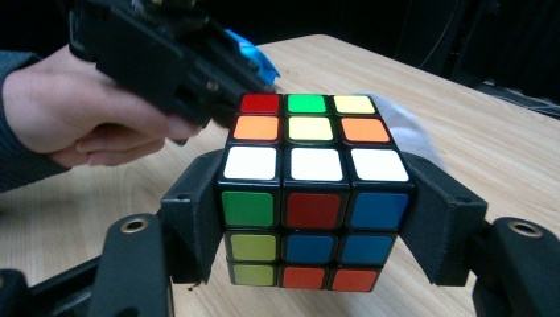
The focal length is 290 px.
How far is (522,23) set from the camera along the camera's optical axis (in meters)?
1.590

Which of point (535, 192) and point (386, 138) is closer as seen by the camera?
point (386, 138)

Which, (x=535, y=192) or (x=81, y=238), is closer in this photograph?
(x=81, y=238)

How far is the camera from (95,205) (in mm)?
238

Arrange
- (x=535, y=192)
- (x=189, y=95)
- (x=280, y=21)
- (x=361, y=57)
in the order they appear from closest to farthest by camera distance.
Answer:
(x=189, y=95), (x=535, y=192), (x=361, y=57), (x=280, y=21)

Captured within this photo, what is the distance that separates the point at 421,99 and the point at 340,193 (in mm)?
393

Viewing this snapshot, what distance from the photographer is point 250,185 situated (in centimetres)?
6.9

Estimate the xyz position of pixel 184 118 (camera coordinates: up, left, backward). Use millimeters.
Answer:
(19, 45, -135)

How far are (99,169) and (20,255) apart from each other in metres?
0.094

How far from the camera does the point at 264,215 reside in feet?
0.246

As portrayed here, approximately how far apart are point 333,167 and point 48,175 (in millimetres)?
195

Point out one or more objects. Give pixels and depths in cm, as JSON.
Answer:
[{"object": "cube", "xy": [311, 192], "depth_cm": 7.0}]

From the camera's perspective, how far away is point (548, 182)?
0.272 metres

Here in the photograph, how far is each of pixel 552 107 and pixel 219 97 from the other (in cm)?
212.5

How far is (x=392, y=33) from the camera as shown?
1.393 meters

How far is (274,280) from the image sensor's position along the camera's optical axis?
94 mm

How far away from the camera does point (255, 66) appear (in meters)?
0.167

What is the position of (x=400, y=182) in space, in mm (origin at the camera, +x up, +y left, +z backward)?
(-6, -30, -70)
